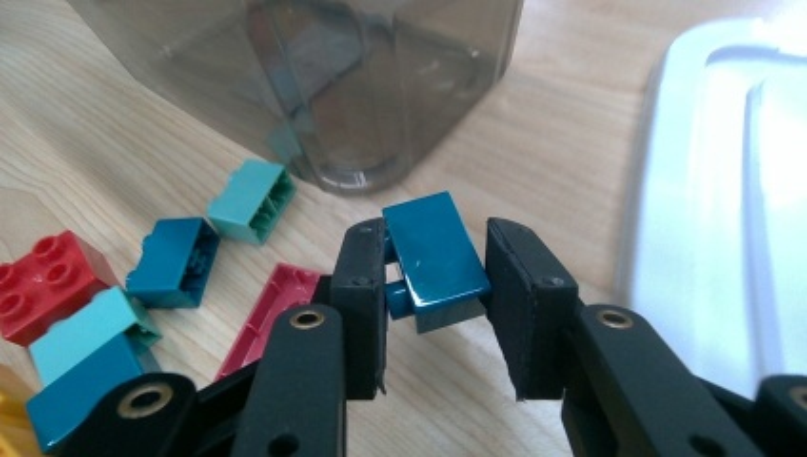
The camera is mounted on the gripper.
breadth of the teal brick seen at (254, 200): 2.3 centimeters
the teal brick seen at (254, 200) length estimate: 3.6 centimeters
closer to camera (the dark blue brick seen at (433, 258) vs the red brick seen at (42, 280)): the dark blue brick
